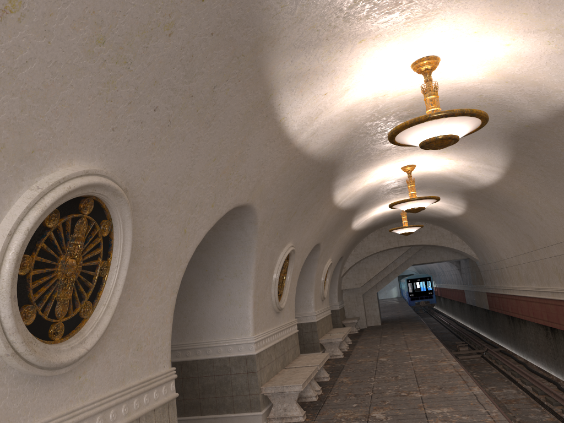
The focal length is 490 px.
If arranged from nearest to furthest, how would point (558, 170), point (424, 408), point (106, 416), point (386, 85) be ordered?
point (106, 416) → point (386, 85) → point (424, 408) → point (558, 170)

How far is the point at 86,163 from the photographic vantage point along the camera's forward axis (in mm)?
2843

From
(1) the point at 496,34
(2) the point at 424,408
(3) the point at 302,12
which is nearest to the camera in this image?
(3) the point at 302,12

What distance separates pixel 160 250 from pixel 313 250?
8.37 m

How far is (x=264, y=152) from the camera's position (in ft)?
17.2

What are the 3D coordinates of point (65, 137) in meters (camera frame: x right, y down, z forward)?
(-1.16, -0.40, 2.61)

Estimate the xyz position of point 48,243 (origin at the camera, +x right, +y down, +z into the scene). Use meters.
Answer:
(-1.58, 0.22, 3.31)

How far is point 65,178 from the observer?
263 cm

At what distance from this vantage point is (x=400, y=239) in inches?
747

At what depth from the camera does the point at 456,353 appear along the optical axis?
17.1 meters

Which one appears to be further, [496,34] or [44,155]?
[496,34]

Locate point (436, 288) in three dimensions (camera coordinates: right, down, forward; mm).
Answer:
(12340, 6137, 39012)

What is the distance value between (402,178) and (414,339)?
19.8 feet

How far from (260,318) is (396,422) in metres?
2.42

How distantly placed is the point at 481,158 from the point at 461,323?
2150 cm

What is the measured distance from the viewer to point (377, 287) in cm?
2131

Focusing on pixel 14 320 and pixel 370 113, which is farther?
pixel 370 113

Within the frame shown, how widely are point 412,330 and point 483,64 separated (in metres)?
13.7

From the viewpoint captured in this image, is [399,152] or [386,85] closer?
[386,85]

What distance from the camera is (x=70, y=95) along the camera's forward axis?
2506mm

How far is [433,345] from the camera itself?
12997 millimetres

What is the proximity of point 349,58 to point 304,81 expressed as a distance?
19.2 inches

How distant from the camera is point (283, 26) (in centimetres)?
361
